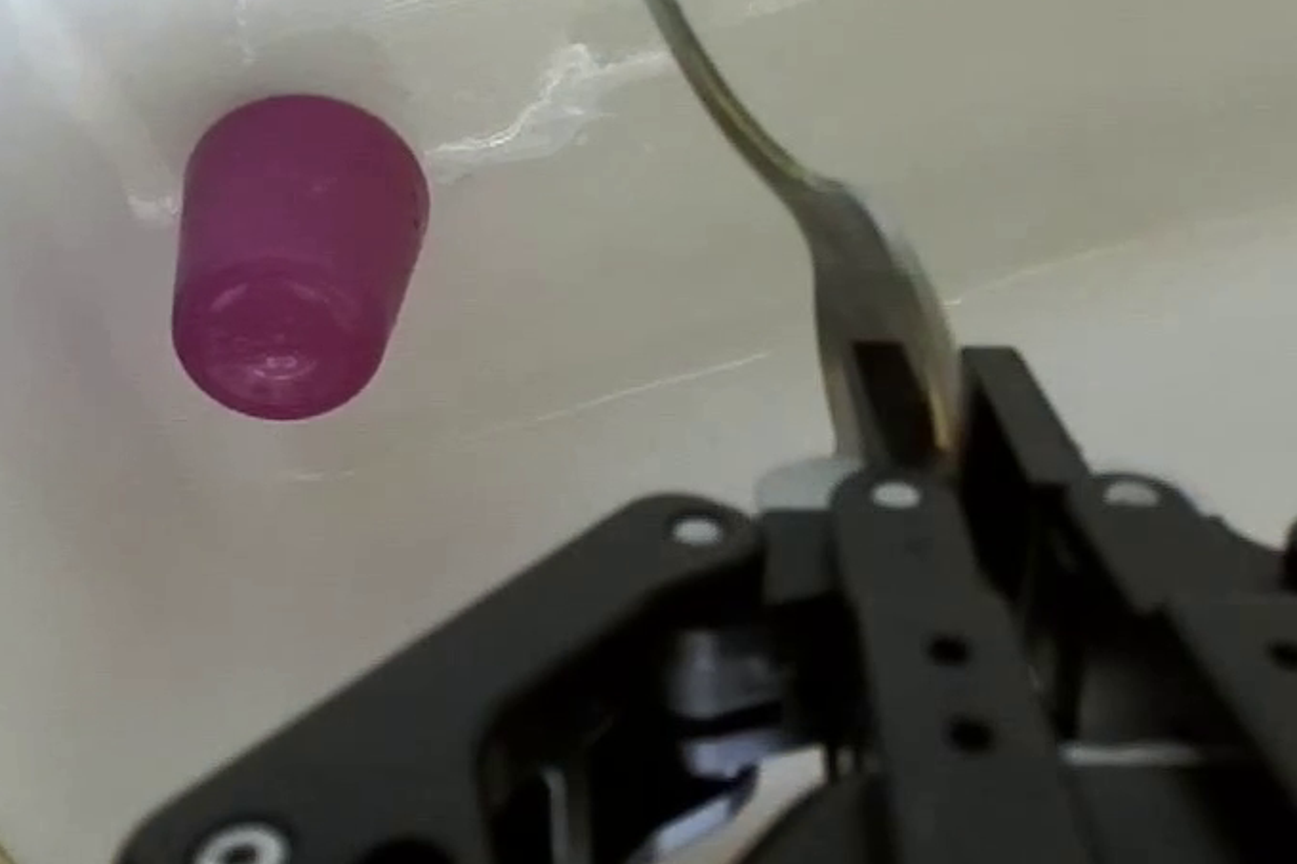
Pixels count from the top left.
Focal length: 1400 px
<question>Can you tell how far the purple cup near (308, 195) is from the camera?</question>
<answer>40.0 cm</answer>
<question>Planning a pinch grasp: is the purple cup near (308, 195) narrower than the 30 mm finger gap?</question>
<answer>no</answer>
